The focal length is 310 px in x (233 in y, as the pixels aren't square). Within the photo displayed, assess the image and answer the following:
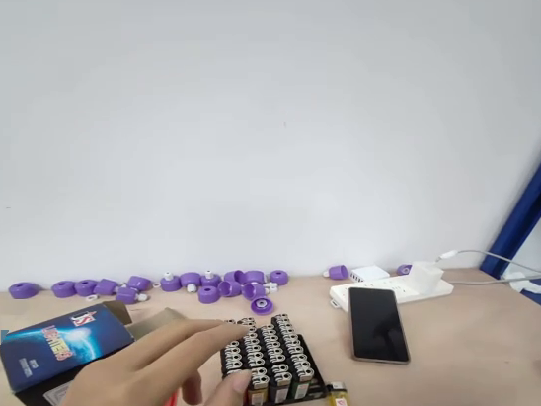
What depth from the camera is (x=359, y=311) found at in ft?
1.451

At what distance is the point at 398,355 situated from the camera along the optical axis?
36.7cm

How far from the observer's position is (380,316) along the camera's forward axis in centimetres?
43.3

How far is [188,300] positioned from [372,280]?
1.152 feet

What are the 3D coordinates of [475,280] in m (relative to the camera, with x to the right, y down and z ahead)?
(0.442, 0.219, 0.613)

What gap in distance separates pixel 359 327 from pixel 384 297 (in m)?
0.091

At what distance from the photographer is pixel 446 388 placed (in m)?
0.313

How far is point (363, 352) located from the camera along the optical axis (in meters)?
0.374

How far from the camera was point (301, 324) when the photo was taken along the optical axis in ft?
1.462

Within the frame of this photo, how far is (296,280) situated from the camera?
0.596 meters

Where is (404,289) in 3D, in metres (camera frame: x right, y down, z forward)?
(0.248, 0.208, 0.522)

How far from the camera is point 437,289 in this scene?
1.687ft

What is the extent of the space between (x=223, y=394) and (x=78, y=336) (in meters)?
0.297

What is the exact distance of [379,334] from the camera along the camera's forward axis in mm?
397

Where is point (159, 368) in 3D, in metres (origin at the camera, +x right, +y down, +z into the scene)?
(-0.051, 0.098, 0.121)
